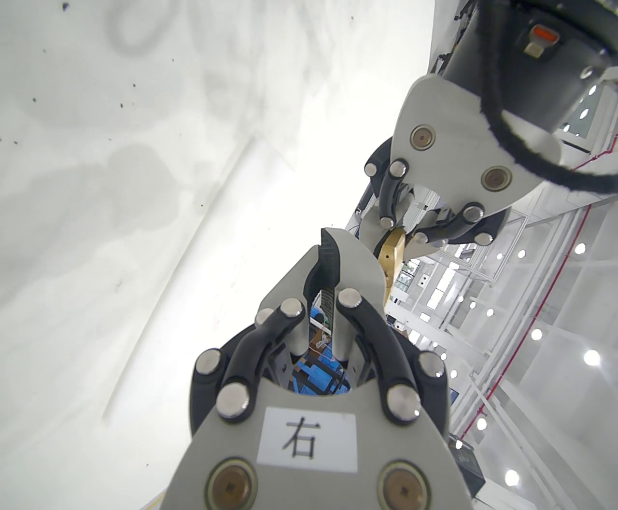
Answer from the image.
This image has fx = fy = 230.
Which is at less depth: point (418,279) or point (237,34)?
point (237,34)
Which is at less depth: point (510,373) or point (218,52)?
point (218,52)
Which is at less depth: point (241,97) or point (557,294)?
point (241,97)
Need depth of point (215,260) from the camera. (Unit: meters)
0.224
